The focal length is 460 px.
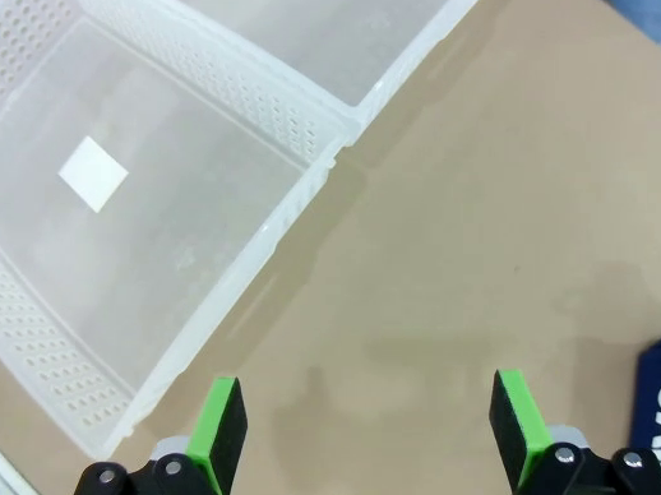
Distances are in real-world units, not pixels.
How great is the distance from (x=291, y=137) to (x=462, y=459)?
8.95 inches

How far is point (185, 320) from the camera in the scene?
0.916 ft

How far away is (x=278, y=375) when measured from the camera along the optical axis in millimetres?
276

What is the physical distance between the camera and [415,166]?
296mm

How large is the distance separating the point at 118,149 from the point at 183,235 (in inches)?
3.27

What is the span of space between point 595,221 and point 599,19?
186mm

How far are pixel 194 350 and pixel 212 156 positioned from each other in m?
0.140

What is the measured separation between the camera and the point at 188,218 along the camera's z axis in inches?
11.43

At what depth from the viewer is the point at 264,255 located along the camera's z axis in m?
0.219

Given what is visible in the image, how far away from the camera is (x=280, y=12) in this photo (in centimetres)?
31.6

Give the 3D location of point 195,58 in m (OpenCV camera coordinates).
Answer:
(-0.086, -0.118, 0.268)

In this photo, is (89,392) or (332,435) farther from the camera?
(332,435)

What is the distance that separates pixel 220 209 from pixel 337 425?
153 mm

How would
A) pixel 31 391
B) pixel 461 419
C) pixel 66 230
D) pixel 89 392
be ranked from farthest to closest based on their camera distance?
1. pixel 66 230
2. pixel 461 419
3. pixel 89 392
4. pixel 31 391

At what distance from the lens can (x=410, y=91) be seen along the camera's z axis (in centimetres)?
30.6

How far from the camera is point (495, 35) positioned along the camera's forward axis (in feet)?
1.027

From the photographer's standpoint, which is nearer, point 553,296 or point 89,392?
point 89,392

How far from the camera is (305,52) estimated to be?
30.9 cm

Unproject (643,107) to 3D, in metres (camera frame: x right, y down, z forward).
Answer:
(0.251, -0.115, 0.303)

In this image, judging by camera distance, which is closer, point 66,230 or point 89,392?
point 89,392

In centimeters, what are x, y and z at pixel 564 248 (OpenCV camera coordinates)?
(15.7, 0.0, 28.6)

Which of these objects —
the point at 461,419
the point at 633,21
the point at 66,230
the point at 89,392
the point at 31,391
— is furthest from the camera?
the point at 633,21

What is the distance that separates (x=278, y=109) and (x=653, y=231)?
0.279 meters
